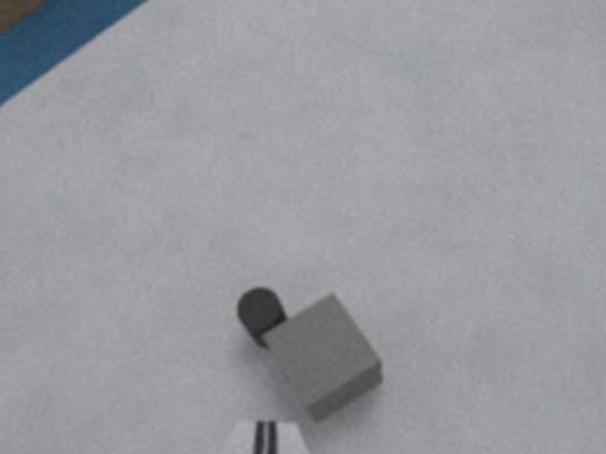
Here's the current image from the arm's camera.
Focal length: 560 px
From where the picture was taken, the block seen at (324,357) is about 29.7 centimetres away.
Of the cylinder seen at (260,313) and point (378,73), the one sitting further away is point (378,73).
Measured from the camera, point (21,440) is 34.4 centimetres away.
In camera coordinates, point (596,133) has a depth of 39.6 centimetres.
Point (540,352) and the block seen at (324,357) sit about 12.9 centimetres from each other.
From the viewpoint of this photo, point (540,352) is 33.0 centimetres away.
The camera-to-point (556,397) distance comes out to 31.7 centimetres.
